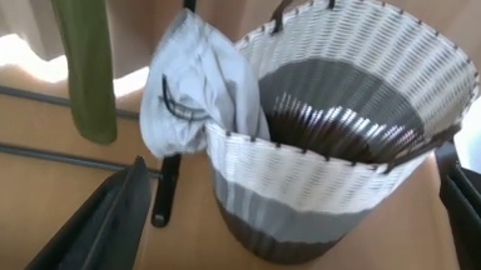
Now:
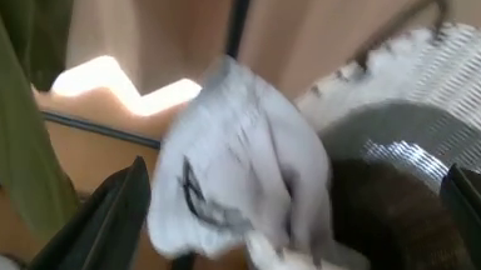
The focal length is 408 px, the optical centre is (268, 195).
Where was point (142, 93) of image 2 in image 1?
[119, 76]
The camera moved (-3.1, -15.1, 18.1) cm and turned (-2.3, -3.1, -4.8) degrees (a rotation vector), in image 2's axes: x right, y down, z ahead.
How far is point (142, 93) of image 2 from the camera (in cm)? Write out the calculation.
In image 1: (119, 76)
Lens distortion: small
Corrected for the turn = (119, 76) rotated by (2.3, 3.1, 4.8) degrees = (153, 49)
Disparity in y = 49 - 93 = -44 px
Pixels from centre = 49 - 195 = -146 px
Depth = (focal length * move down - pixels from centre * move ahead) / disparity = (408 * (-15.1) - (-146) * 18.1) / (-44) = (-6160.8 - (-2642.6)) / (-44) = -3518.2 / (-44) = 80.0 cm
